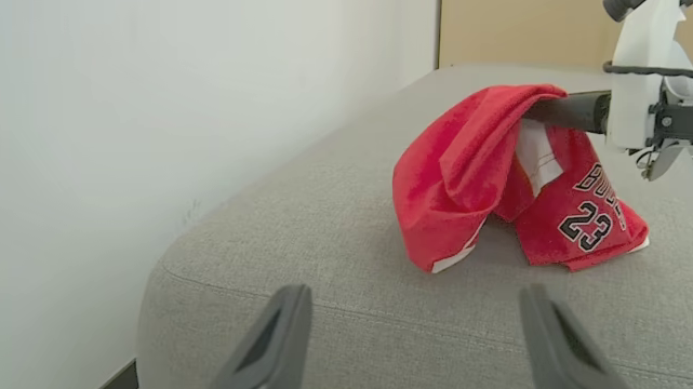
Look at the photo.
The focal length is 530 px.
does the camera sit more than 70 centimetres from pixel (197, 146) yes
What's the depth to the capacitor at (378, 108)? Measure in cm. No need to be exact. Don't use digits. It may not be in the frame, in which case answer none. none
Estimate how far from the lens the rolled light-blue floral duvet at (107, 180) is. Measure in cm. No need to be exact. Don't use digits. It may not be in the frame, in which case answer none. none
